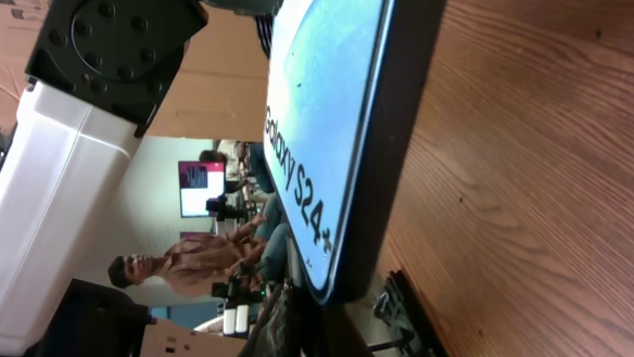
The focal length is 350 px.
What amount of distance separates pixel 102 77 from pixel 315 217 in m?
0.160

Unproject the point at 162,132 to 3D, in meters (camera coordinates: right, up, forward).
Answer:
(-0.330, 0.098, 0.747)

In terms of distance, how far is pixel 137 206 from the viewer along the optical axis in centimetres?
355.0

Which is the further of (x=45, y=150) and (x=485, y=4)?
(x=485, y=4)

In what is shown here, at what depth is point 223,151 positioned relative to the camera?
363.4cm

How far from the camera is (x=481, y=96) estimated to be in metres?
0.379

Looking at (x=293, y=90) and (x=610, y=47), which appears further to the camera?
(x=610, y=47)

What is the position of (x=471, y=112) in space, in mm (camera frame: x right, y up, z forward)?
(174, 75, 394)

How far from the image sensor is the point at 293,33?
0.272ft

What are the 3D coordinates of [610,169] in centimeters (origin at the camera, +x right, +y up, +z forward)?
(21.6, 0.6, 25.7)

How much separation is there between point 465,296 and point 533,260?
0.108m

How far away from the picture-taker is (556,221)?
29.8cm

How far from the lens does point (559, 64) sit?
29.3 cm

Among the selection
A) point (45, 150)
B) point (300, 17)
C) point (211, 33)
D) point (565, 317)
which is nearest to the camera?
point (300, 17)

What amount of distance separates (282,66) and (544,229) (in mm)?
308

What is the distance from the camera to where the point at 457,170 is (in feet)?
1.370

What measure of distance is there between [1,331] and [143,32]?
0.213 m

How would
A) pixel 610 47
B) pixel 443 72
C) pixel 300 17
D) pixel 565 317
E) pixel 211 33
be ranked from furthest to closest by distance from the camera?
pixel 211 33
pixel 443 72
pixel 565 317
pixel 610 47
pixel 300 17

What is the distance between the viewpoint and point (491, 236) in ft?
1.207

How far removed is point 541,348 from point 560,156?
17.1cm

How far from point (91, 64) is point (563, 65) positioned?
34.0 centimetres

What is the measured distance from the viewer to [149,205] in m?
3.562

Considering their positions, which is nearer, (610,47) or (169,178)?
(610,47)
